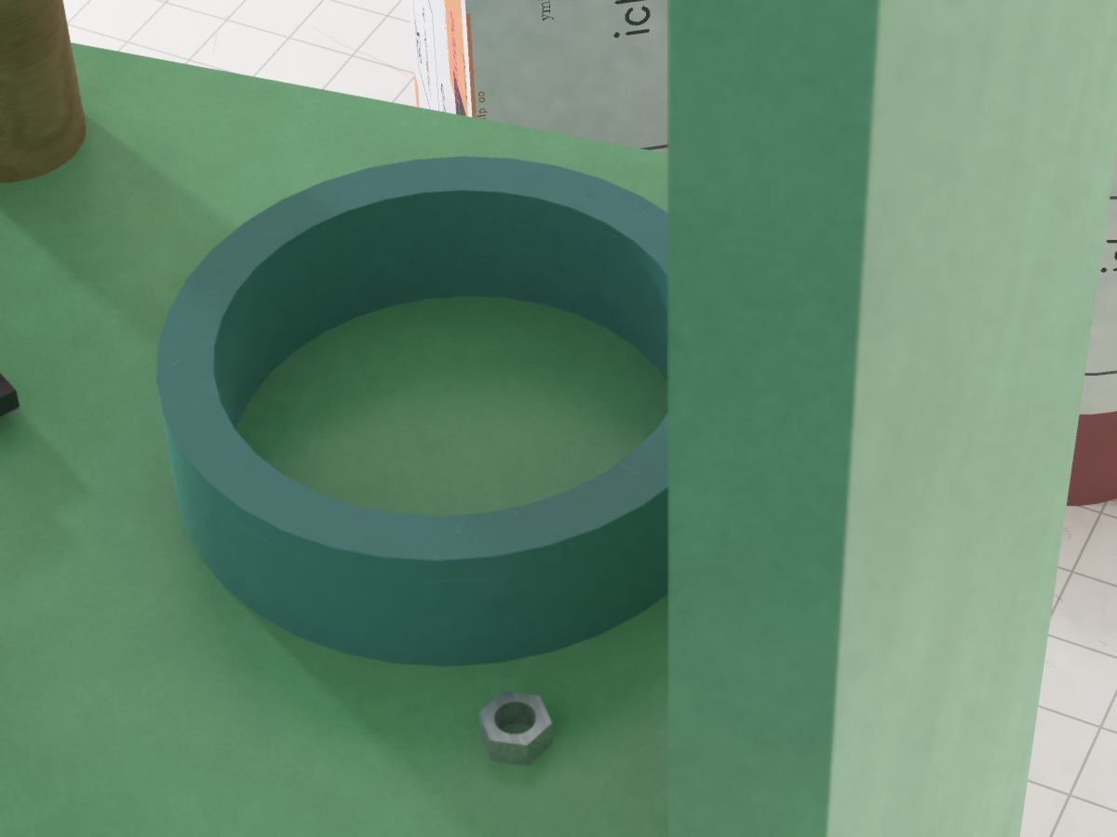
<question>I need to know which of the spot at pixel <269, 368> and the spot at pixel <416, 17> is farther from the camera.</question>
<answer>the spot at pixel <416, 17></answer>
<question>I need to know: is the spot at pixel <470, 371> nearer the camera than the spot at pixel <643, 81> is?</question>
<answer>yes</answer>
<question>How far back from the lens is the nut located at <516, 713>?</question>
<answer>around 42.6 centimetres</answer>
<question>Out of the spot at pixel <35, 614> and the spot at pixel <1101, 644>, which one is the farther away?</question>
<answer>the spot at pixel <1101, 644></answer>
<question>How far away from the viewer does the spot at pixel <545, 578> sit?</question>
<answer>around 42.6 centimetres</answer>
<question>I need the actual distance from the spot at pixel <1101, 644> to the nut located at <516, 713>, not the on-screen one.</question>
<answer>around 45.0 centimetres</answer>
